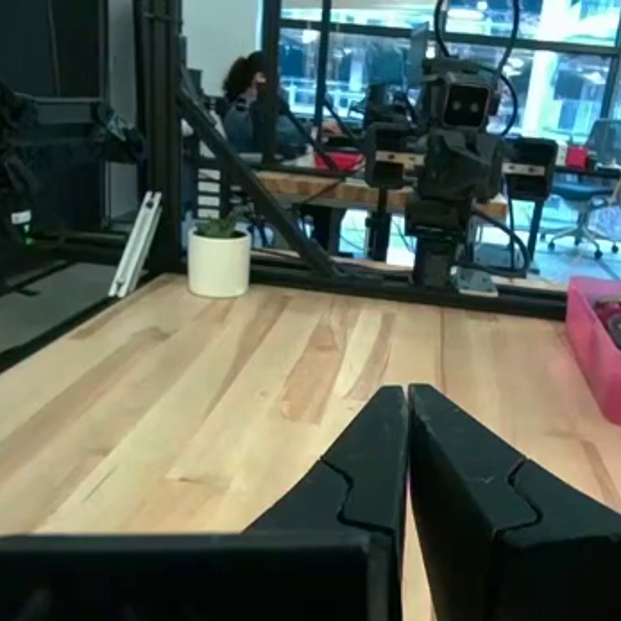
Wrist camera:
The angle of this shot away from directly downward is 70°.
